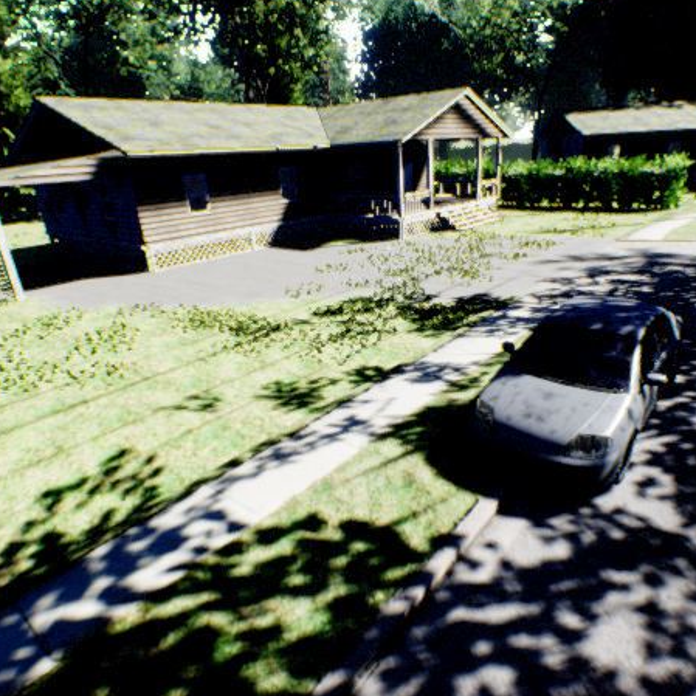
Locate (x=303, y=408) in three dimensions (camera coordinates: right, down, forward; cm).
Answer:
(-75, 105, 862)

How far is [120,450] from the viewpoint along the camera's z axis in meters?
7.84

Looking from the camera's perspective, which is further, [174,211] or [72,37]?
[72,37]

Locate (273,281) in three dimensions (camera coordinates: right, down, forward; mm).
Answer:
(-2572, -2337, 17698)

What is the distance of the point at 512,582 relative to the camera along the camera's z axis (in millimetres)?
4835

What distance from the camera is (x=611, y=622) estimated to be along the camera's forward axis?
4308 millimetres

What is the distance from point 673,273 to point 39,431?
16.9 meters

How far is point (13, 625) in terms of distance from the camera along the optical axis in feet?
15.9

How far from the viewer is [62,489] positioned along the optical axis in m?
7.02

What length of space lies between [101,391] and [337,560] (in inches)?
268

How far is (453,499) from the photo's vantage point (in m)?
5.89

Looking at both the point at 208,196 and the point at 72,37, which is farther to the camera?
the point at 72,37

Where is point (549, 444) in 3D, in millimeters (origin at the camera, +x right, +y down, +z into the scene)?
(2365, 1126, 5647)

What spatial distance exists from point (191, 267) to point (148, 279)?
217cm

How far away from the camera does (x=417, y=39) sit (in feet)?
228

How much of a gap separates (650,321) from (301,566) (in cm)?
581

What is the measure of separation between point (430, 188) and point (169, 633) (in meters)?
23.5

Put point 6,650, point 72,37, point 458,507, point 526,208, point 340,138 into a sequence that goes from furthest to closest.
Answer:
point 72,37, point 526,208, point 340,138, point 458,507, point 6,650

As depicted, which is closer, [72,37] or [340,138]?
[340,138]

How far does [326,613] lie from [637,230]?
23.3 m

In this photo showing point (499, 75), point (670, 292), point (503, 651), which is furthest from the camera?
point (499, 75)

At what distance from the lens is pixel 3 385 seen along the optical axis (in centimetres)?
1045

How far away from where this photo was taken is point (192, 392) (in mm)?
9574
